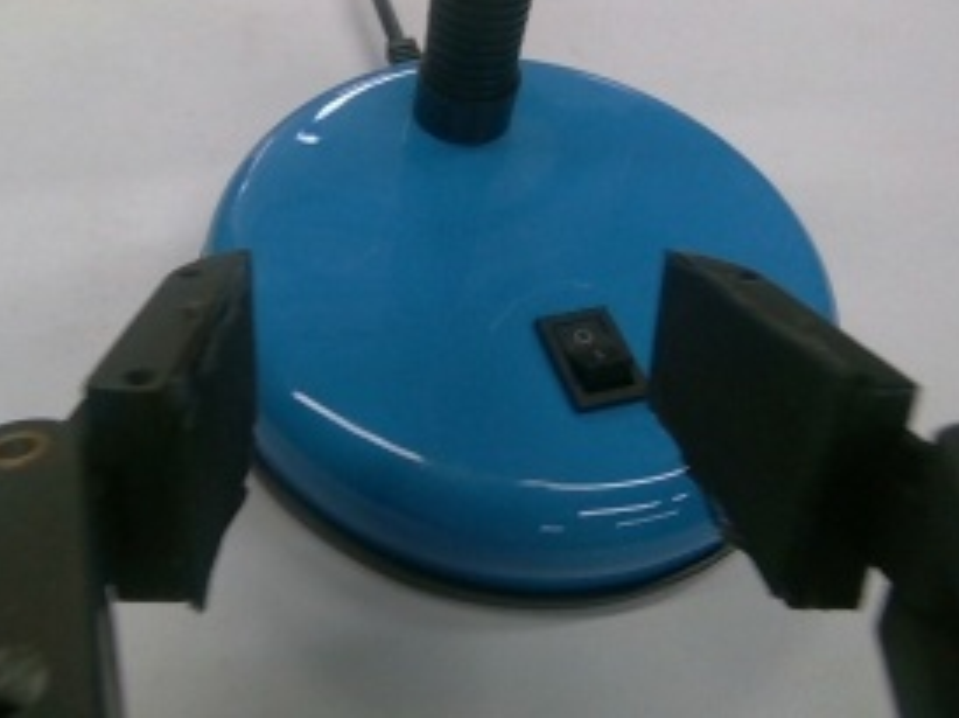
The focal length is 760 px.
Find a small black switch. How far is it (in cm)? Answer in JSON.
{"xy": [586, 344], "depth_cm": 14.3}
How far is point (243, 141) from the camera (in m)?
0.215
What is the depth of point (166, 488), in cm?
7.0
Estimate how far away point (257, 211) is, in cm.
16.4
